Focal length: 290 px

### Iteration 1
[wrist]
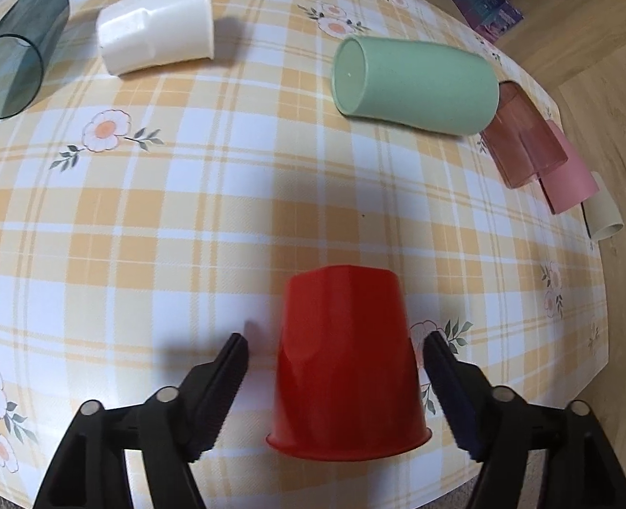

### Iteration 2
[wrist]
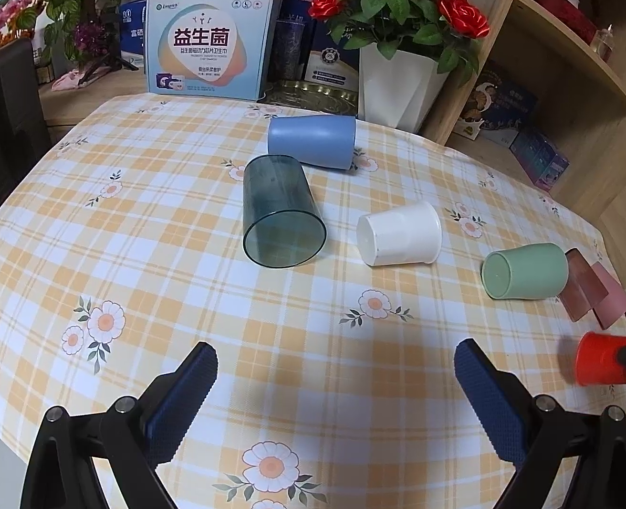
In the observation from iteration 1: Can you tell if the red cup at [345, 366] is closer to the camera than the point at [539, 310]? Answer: yes

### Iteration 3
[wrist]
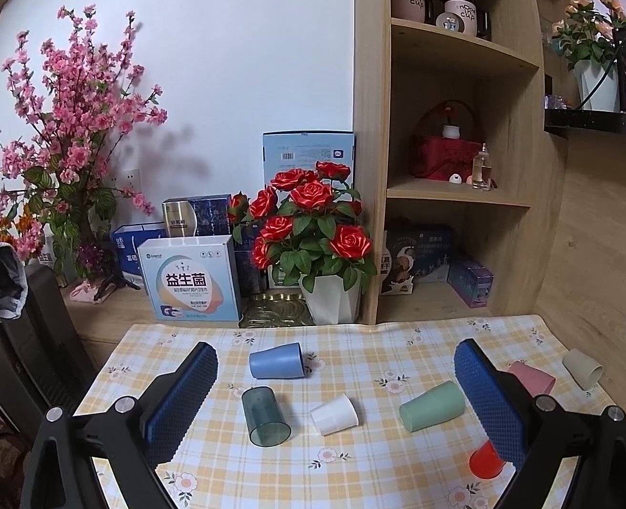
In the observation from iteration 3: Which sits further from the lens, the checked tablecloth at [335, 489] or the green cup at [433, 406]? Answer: the green cup
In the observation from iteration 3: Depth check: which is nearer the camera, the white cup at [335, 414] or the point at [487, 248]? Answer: the white cup at [335, 414]
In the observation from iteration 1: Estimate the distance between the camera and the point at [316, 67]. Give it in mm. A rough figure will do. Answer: 187 millimeters
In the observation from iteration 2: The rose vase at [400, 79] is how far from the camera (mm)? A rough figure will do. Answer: 407 millimeters
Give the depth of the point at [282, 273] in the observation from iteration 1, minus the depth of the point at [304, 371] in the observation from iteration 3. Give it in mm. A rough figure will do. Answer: -454 millimeters
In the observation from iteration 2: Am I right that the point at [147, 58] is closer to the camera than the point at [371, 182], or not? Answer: no
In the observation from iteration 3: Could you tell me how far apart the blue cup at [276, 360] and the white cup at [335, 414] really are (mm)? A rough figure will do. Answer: 169 millimeters
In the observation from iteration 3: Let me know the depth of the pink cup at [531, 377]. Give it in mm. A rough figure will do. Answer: 438 millimeters
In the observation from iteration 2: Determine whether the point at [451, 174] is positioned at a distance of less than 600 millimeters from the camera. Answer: yes
